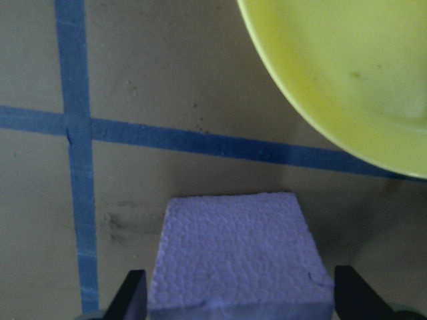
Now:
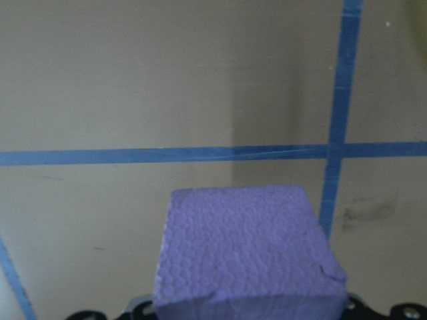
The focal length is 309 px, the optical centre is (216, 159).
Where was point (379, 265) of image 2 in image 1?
hidden
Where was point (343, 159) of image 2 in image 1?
[93, 142]
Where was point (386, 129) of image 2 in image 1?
[151, 106]
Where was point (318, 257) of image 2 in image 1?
moved
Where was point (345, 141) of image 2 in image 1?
[91, 114]
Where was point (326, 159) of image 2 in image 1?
[66, 138]
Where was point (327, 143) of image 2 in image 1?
[62, 112]
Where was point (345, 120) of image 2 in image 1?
[84, 80]
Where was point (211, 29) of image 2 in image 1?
out of view
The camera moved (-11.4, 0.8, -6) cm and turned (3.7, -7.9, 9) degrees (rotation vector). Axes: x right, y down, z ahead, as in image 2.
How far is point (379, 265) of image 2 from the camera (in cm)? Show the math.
Match in image 1: hidden, so can't triangulate
Depth by eye ≈ 23.5 cm
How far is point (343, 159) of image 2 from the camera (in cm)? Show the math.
Match in image 1: (93, 142)
Lens distortion: small
Without the rotation = (93, 142) rotated by (-3.7, 7.9, -9) degrees = (140, 178)
Disparity in x = 140 - 343 = -203 px
Pixels from centre = 140 - 216 = -76 px
Depth = (focal length · move right - pixels from centre · move ahead) / disparity = (309 · (-11.4) - (-76) · (-6)) / (-203) = (-3522.6 - 456) / (-203) = -3978.6 / (-203) = 19.6 cm
